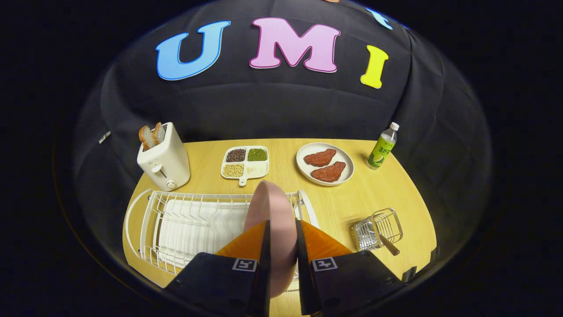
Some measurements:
Prompt: When you look at this photo, can you tell me which of the two, the white toaster or the spot at (251, 64), is positioned farther away from the camera that took it? It may not be in the frame, in which case answer "skip".
Response: the spot at (251, 64)

Prompt: Find a green bottle. Give the pixel, then the depth in millimeters. It may not be in the frame, in which case answer "skip".
Response: (382, 147), 405mm

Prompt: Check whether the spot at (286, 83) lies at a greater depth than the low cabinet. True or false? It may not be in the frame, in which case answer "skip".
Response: skip

